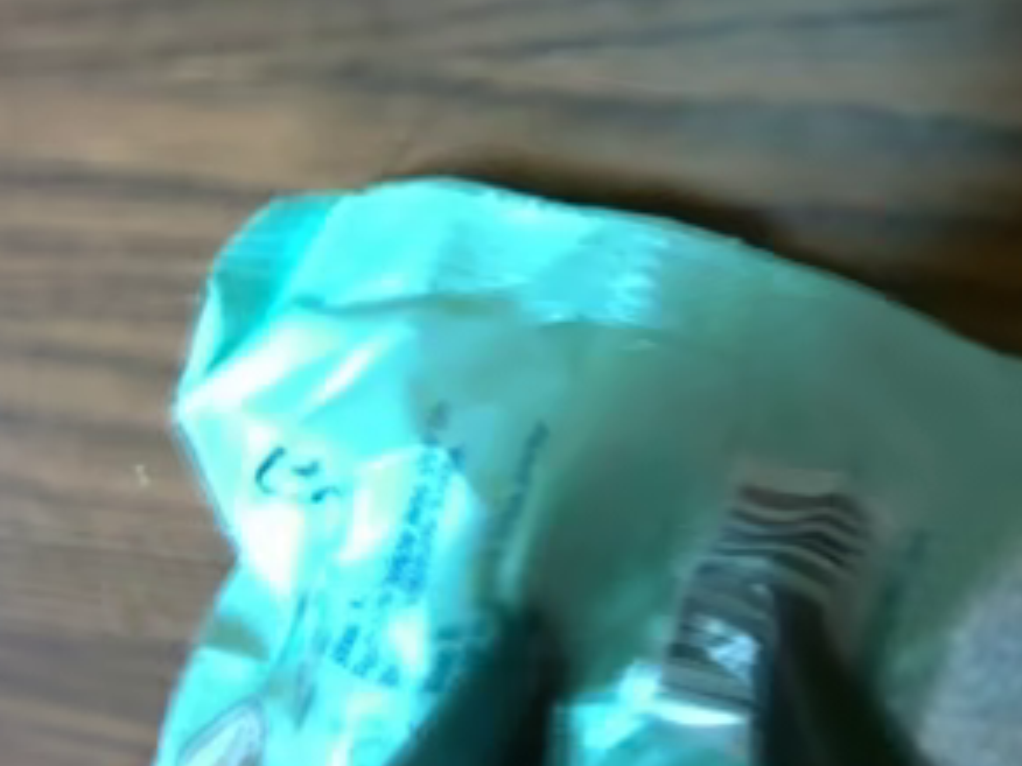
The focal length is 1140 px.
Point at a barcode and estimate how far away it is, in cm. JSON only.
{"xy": [789, 550], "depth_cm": 9.1}
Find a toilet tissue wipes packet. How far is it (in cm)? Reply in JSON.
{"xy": [540, 403], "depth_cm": 9.1}
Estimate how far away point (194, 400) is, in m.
0.110
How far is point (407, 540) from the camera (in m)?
0.093
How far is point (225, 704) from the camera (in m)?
0.104
